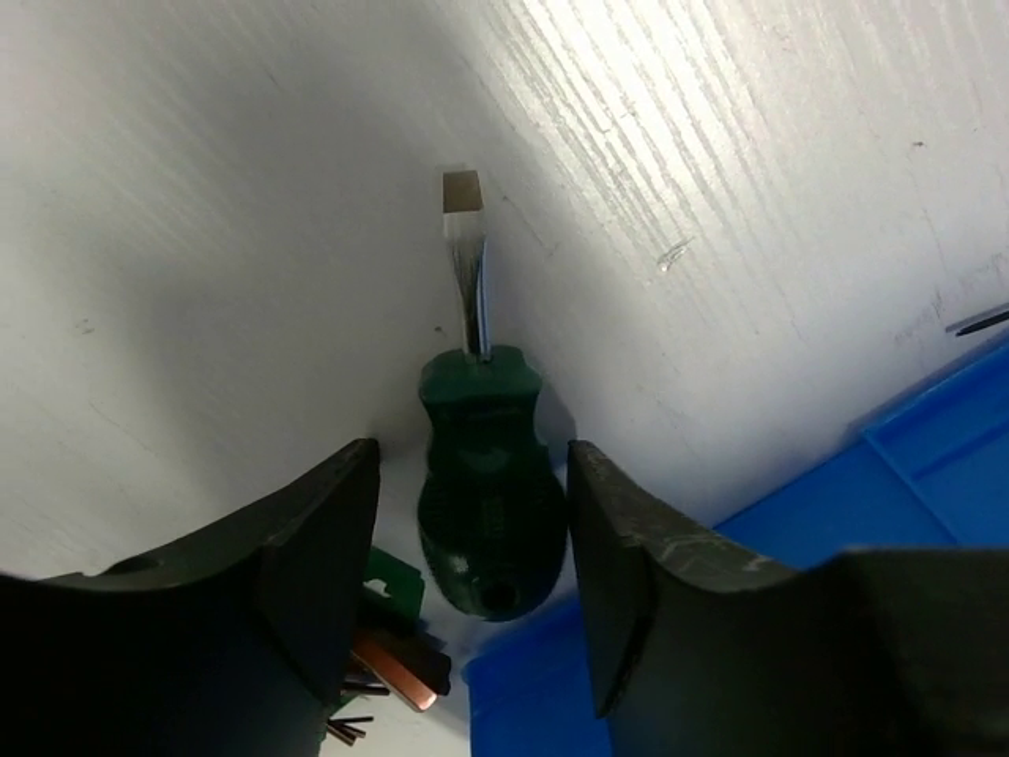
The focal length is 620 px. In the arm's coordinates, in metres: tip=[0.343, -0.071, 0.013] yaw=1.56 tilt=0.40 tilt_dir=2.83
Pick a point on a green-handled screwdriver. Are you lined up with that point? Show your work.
Green-handled screwdriver: at (489, 521)
Where the gripper would land: (470, 454)
Error right in the image ~ 0.002 m
Error up in the image ~ 0.004 m
Image right, in the arm's axes = (cos(yaw), sin(yaw)) = (cos(1.56), sin(1.56)) = (0.011, 1.000)
Image up, in the arm's axes = (-sin(yaw), cos(yaw)) = (-1.000, 0.011)
Move = error right * image right + error up * image up = 0.002 * (0.011, 1.000) + 0.004 * (-1.000, 0.011) = (-0.004, 0.002) m
Goal = tip + move = (0.343, -0.071) + (-0.004, 0.002) = (0.339, -0.069) m
Distance to move = sqrt((-0.004)**2 + 0.002**2) = 0.004 m
Lined up (within 0.02 m)? 0.004 < 0.02, so yes
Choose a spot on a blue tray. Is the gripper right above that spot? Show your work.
Blue tray: at (899, 489)
Where the gripper would land: (470, 454)
Error right in the image ~ 0.100 m
Error up in the image ~ -0.005 m
Image right, in the arm's axes = (cos(yaw), sin(yaw)) = (cos(1.56), sin(1.56)) = (0.011, 1.000)
Image up, in the arm's axes = (-sin(yaw), cos(yaw)) = (-1.000, 0.011)
Move = error right * image right + error up * image up = 0.100 * (0.011, 1.000) + (-0.005) * (-1.000, 0.011) = (0.006, 0.100) m
Goal = tip + move = (0.343, -0.071) + (0.006, 0.100) = (0.349, 0.029) m
Distance to move = sqrt(0.006**2 + 0.100**2) = 0.100 m
Lined up (within 0.02 m)? 0.100 >= 0.02, so no
